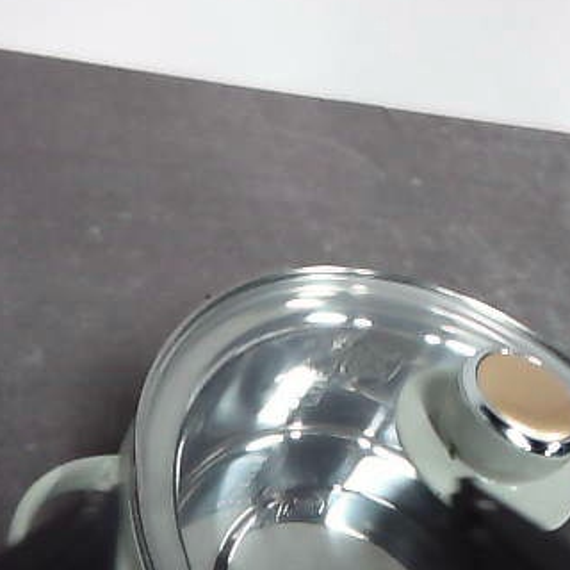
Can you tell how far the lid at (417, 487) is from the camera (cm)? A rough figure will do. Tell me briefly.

Looks like 28 centimeters.

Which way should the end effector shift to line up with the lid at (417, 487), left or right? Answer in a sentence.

It's right for the lid at (417, 487).

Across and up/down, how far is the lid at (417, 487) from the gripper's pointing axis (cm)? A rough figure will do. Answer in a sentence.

Move the gripper 4 centimeters to the right and 7 centimeters down.

